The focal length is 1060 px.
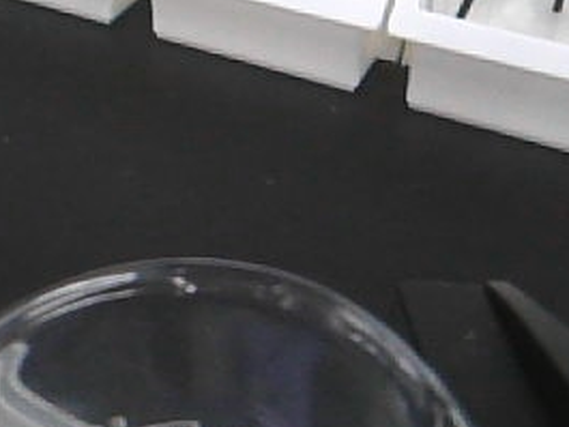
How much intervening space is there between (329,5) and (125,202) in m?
0.155

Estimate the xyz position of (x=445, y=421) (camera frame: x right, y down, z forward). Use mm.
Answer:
(14, 18, 97)

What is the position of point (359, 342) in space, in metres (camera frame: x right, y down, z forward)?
(0.007, 0.012, 0.106)

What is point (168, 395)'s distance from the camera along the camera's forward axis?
0.111 metres

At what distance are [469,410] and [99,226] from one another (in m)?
0.397

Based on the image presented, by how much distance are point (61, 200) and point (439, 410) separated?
415 mm

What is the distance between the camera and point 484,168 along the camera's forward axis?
1.821ft

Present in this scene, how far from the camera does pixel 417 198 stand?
0.529 meters

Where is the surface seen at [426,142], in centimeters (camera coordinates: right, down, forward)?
(7.4, -3.8, 56.9)

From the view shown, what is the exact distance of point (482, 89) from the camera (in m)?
0.567

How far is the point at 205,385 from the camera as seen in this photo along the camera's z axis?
0.368 feet

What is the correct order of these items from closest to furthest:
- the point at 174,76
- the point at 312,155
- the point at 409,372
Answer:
1. the point at 409,372
2. the point at 312,155
3. the point at 174,76

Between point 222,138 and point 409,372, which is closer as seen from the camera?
point 409,372

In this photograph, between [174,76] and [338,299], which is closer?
[338,299]

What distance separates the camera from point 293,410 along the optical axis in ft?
0.364

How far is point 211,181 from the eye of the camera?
521 mm

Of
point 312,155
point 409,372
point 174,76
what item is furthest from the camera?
point 174,76

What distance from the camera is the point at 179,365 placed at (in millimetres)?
111

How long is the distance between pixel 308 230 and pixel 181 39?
18.1 cm

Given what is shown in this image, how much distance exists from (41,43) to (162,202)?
16.6cm

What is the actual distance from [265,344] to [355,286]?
14.24 inches

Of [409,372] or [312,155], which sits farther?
[312,155]

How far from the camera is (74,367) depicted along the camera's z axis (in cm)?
10.7
